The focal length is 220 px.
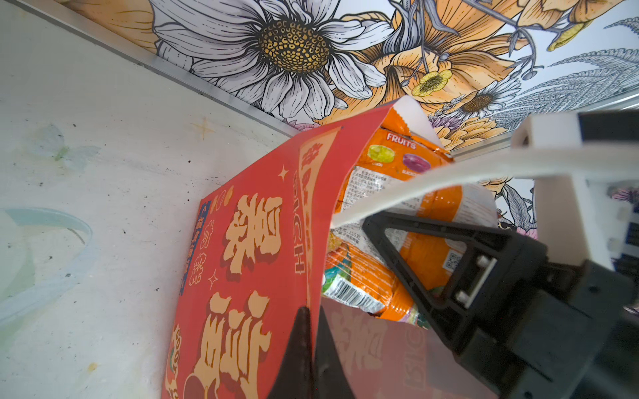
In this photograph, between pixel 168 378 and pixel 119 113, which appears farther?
pixel 119 113

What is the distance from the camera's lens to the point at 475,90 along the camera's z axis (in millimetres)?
433

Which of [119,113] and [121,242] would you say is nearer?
[121,242]

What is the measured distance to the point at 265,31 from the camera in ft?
0.987

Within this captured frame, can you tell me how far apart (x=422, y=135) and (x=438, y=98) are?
1.149 ft

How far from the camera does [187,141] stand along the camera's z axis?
0.307 m

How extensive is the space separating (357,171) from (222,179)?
245 millimetres

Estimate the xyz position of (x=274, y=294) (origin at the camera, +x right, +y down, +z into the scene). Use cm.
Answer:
(-1.8, 4.4, 10.5)

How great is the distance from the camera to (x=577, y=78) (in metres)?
0.421

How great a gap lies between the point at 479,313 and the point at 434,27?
0.346 meters

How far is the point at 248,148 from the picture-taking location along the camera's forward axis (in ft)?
1.243

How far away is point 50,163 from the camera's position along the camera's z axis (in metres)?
0.209

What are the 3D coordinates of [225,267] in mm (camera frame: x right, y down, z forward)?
(-62, 50, 160)

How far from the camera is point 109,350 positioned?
0.208 m

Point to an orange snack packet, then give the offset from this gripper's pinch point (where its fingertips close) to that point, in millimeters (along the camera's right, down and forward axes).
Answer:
[398,165], offset (58, -68, 58)

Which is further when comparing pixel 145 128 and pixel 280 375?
pixel 145 128

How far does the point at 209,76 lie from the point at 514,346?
437 mm

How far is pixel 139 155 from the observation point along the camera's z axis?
0.262 meters
